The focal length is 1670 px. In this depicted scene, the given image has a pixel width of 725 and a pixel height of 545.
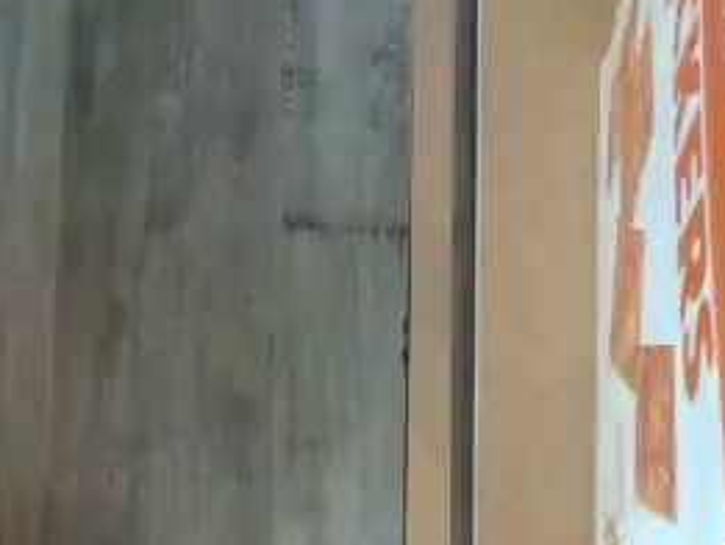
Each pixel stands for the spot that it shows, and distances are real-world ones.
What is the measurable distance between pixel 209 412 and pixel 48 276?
137 mm

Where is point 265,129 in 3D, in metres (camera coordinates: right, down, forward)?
(-0.064, -0.095, 1.164)

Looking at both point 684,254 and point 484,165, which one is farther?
point 484,165

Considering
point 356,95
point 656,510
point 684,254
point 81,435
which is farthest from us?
point 356,95

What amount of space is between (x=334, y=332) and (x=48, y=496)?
20.6 centimetres

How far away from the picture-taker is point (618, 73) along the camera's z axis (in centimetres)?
32.7

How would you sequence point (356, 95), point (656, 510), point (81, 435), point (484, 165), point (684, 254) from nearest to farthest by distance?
point (684, 254) → point (656, 510) → point (484, 165) → point (81, 435) → point (356, 95)

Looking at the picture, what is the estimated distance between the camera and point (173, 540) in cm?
105.5

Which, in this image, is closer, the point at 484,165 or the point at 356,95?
the point at 484,165

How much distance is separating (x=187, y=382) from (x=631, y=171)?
82.4cm

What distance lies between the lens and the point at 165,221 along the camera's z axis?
3.732 feet

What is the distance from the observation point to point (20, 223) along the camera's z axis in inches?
44.68

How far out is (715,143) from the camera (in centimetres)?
21.6

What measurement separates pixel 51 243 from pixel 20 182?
4.7 centimetres

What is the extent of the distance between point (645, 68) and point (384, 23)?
36.50 inches

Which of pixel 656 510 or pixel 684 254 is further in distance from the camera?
pixel 656 510

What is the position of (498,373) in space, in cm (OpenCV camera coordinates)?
(2.8, 2.1, 34.7)

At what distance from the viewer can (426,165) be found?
109.6 centimetres

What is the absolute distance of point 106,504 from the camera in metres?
1.064

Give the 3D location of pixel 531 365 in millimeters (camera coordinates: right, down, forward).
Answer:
(35, 19, 347)

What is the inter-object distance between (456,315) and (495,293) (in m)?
0.047

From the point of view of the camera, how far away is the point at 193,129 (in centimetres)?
116.3

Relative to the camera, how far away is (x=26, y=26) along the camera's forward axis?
1.190 meters
